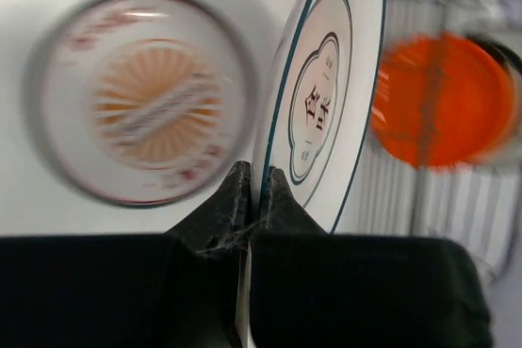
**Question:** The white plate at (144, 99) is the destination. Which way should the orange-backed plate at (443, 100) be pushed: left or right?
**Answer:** left

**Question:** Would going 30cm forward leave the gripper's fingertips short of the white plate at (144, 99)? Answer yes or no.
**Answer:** no

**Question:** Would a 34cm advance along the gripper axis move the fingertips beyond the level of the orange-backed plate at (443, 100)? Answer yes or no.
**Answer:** yes

